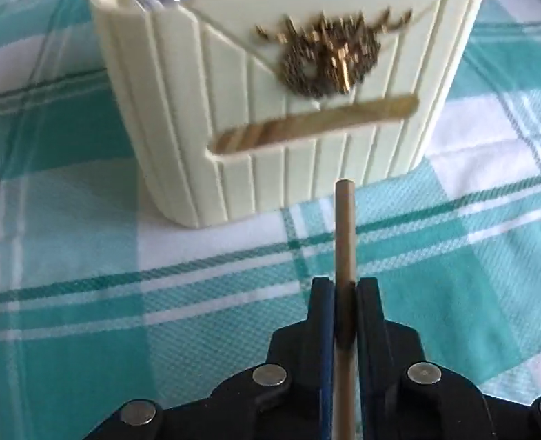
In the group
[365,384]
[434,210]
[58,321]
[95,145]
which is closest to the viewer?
[365,384]

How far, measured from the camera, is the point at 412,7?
0.13m

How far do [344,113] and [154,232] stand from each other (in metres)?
0.11

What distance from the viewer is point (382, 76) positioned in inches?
6.35

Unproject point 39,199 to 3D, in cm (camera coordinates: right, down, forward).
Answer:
(-13.9, -0.9, 22.8)

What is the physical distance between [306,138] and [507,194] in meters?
0.13

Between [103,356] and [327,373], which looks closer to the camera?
[327,373]

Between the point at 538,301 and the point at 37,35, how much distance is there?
0.43 metres

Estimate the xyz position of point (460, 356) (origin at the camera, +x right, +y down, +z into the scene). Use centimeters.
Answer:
(8.5, 6.6, 17.7)

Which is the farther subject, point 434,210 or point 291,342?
point 434,210

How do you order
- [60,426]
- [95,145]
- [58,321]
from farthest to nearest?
1. [95,145]
2. [58,321]
3. [60,426]

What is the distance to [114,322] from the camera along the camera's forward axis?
0.628 ft

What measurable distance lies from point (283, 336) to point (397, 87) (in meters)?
0.12

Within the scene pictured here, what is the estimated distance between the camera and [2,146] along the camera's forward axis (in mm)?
251

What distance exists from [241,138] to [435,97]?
0.09m

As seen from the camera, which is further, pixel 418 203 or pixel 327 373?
pixel 418 203

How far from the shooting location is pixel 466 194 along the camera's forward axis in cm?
22.6

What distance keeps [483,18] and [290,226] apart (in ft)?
0.95

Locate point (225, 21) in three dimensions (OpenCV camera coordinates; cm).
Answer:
(-1.6, -6.1, 12.2)

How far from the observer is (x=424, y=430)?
69 millimetres

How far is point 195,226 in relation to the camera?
0.704 ft

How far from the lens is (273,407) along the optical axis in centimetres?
7.9

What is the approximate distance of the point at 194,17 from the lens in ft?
0.39
